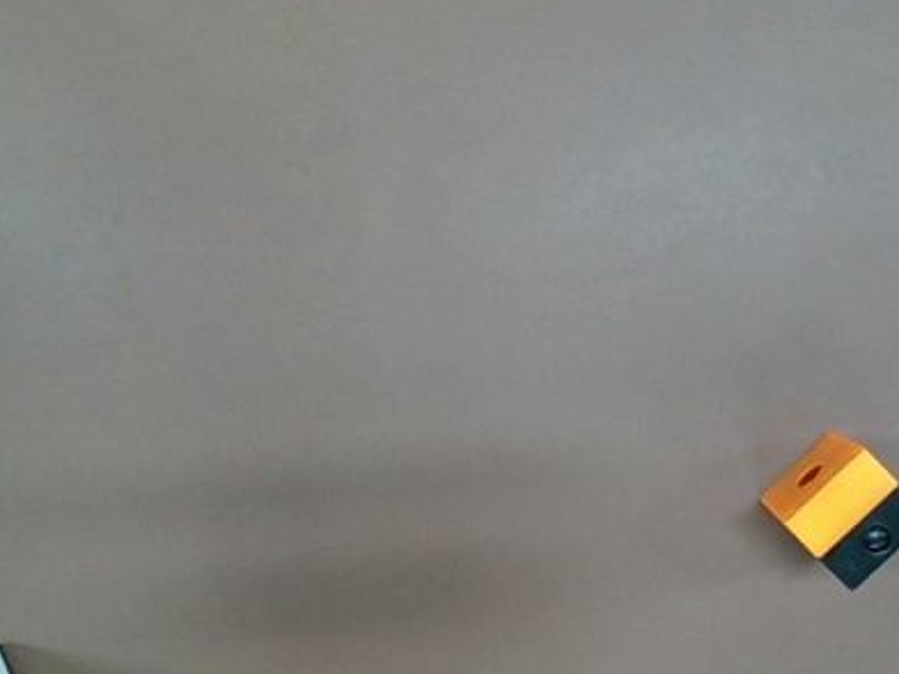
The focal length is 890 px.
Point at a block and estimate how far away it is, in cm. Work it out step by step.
Pixel: (838, 498)
Opposite edges: (800, 460), (890, 555)
Apparent size = sqrt((890 - 800)^2 + (555 - 460)^2) = 131 px
True size ≈ 8.7 cm
Depth = focal length * true size / apparent size = 890 * 8.7 / 131 = 59.1 cm
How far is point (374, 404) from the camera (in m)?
0.651
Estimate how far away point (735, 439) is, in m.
0.644
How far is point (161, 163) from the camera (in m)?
0.638
